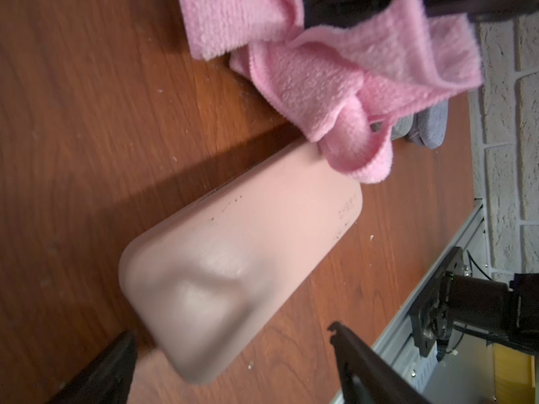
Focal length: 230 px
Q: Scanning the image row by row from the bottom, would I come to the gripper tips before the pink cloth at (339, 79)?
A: Yes.
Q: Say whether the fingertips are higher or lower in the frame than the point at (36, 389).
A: Higher.
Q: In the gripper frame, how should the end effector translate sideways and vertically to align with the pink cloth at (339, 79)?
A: Right by 4.3 centimetres and up by 8.9 centimetres.
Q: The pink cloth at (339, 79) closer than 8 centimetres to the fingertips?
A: No.
